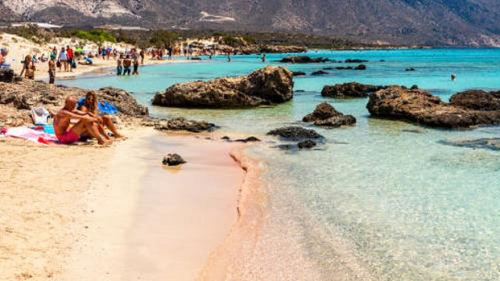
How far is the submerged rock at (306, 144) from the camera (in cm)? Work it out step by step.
Edge pixels: (297, 144), (316, 143)
True span ≈ 40.2 cm
Apparent span = √((316 - 297)² + (144 - 143)²) = 19 px
Focal length ≈ 500 px
Depth = focal length × true span / apparent span = 500 × 40.2 / 19 = 1057.9 cm
